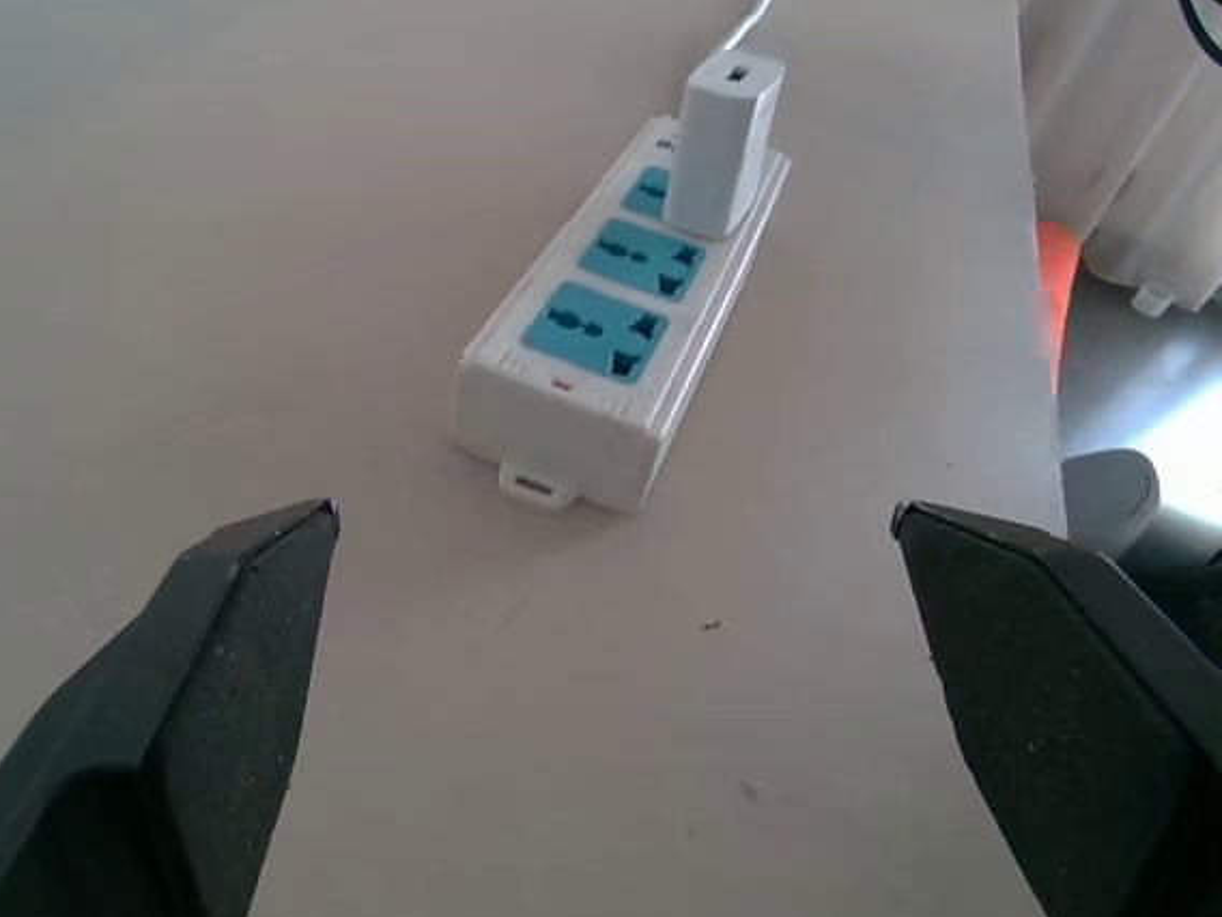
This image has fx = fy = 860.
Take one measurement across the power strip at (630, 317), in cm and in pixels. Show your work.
True span ≈ 5.8 cm
Edges: (529, 271), (709, 353)
Span in pixels = √((709 - 529)² + (353 - 271)²) = 198 px
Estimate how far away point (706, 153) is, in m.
0.257
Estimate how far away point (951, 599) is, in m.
0.092
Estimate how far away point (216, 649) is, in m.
0.068
